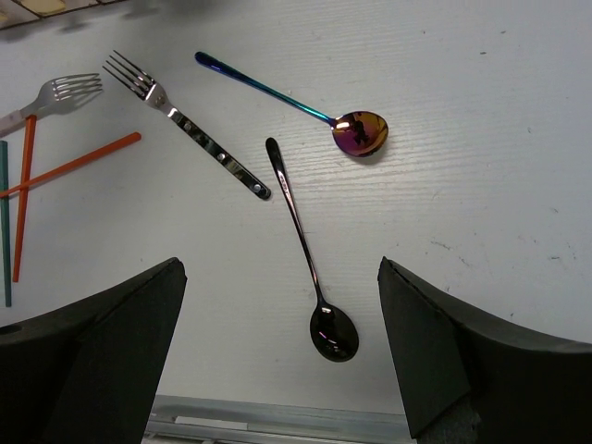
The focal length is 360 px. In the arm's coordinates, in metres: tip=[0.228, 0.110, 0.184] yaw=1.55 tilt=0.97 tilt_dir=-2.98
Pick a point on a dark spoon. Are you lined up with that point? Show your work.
Dark spoon: at (298, 227)
Spot straight below the gripper: (339, 257)
Gap right in the image ≈ -0.037 m
Gap up in the image ≈ 0.026 m
Image right, in the arm's axes = (cos(yaw), sin(yaw)) = (cos(1.55), sin(1.55)) = (0.021, 1.000)
Image up, in the arm's axes = (-sin(yaw), cos(yaw)) = (-1.000, 0.021)
Move = gap right × image right + gap up × image up = -0.037 × (0.021, 1.000) + 0.026 × (-1.000, 0.021) = (-0.027, -0.036) m
Goal = tip + move = (0.228, 0.110) + (-0.027, -0.036) = (0.201, 0.074) m
Distance to move = √((-0.027)² + (-0.036)²) = 0.045 m
Lined up (within 0.02 m)? 0.045 ≥ 0.02, so no
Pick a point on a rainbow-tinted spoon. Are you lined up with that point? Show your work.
Rainbow-tinted spoon: at (301, 105)
Spot straight below the gripper: (339, 257)
Gap right in the image ≈ -0.035 m
Gap up in the image ≈ 0.135 m
Image right, in the arm's axes = (cos(yaw), sin(yaw)) = (cos(1.55), sin(1.55)) = (0.021, 1.000)
Image up, in the arm's axes = (-sin(yaw), cos(yaw)) = (-1.000, 0.021)
Move = gap right × image right + gap up × image up = -0.035 × (0.021, 1.000) + 0.135 × (-1.000, 0.021) = (-0.136, -0.032) m
Goal = tip + move = (0.228, 0.110) + (-0.136, -0.032) = (0.092, 0.078) m
Distance to move = √((-0.136)² + (-0.032)²) = 0.140 m
Lined up (within 0.02 m)? 0.140 ≥ 0.02, so no
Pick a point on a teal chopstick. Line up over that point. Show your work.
Teal chopstick: at (5, 232)
Spot straight below the gripper: (339, 257)
Gap right in the image ≈ -0.378 m
Gap up in the image ≈ 0.021 m
Image right, in the arm's axes = (cos(yaw), sin(yaw)) = (cos(1.55), sin(1.55)) = (0.021, 1.000)
Image up, in the arm's axes = (-sin(yaw), cos(yaw)) = (-1.000, 0.021)
Move = gap right × image right + gap up × image up = -0.378 × (0.021, 1.000) + 0.021 × (-1.000, 0.021) = (-0.029, -0.378) m
Goal = tip + move = (0.228, 0.110) + (-0.029, -0.378) = (0.199, -0.268) m
Distance to move = √((-0.029)² + (-0.378)²) = 0.379 m
Lined up to begin with (within 0.02 m)? 0.379 ≥ 0.02, so no
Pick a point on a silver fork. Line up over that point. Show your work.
Silver fork: at (190, 129)
Spot straight below the gripper: (339, 257)
Gap right in the image ≈ -0.142 m
Gap up in the image ≈ 0.119 m
Image right, in the arm's axes = (cos(yaw), sin(yaw)) = (cos(1.55), sin(1.55)) = (0.021, 1.000)
Image up, in the arm's axes = (-sin(yaw), cos(yaw)) = (-1.000, 0.021)
Move = gap right × image right + gap up × image up = -0.142 × (0.021, 1.000) + 0.119 × (-1.000, 0.021) = (-0.122, -0.140) m
Goal = tip + move = (0.228, 0.110) + (-0.122, -0.140) = (0.106, -0.030) m
Distance to move = √((-0.122)² + (-0.140)²) = 0.186 m
Lined up to begin with (within 0.02 m)? 0.186 ≥ 0.02, so no
